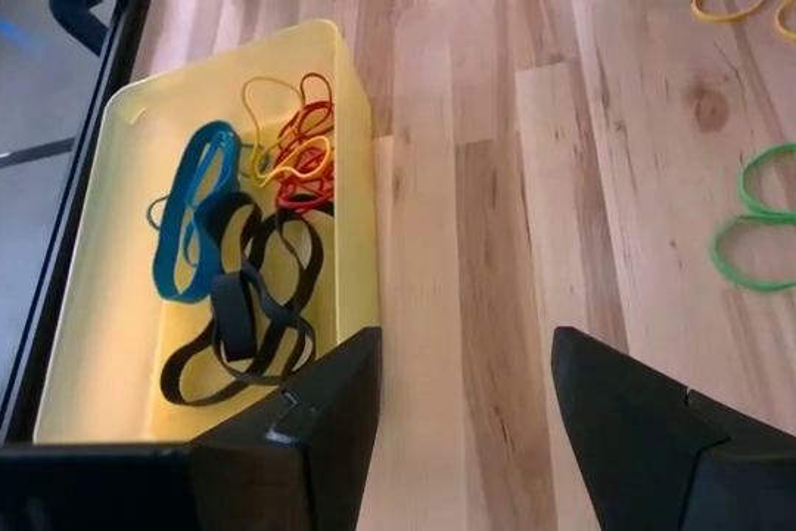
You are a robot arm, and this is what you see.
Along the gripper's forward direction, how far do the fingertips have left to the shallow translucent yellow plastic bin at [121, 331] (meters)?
0.187
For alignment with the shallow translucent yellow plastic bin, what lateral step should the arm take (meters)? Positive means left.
+0.220
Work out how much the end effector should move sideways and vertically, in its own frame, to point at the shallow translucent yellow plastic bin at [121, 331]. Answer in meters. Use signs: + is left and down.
[+0.220, +0.092]
